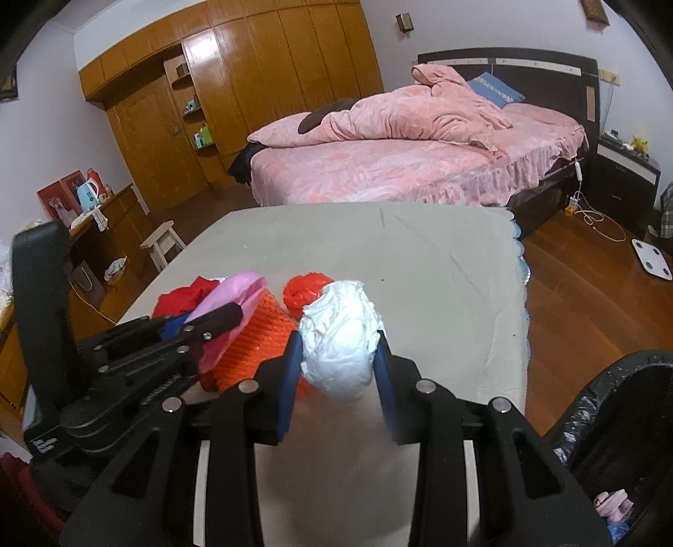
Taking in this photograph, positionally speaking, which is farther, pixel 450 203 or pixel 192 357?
pixel 450 203

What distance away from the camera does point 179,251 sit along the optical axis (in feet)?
5.71

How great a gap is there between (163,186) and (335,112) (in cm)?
294.6

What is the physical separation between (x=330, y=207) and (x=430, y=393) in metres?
0.39

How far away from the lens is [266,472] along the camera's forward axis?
143mm

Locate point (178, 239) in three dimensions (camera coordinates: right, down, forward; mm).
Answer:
(-1185, -275, 1652)

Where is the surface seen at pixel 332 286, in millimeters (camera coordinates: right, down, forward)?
(-2, 5, 122)

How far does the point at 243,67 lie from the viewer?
202.7cm

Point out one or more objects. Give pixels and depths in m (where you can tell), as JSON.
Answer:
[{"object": "black-lined trash bin", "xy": [609, 420]}, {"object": "crumpled white paper wad", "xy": [340, 336], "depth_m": 0.105}]

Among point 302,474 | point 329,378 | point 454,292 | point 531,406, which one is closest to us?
point 329,378

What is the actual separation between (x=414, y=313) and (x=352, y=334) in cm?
13.8

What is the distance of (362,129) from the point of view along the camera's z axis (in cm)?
94.2

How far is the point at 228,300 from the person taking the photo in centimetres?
17.3

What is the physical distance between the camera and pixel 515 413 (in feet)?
0.18

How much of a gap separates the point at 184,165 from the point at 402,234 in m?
3.54

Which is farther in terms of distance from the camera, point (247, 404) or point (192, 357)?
point (192, 357)

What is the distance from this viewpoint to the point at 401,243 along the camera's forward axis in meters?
0.31

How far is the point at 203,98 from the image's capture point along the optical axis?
2058 millimetres
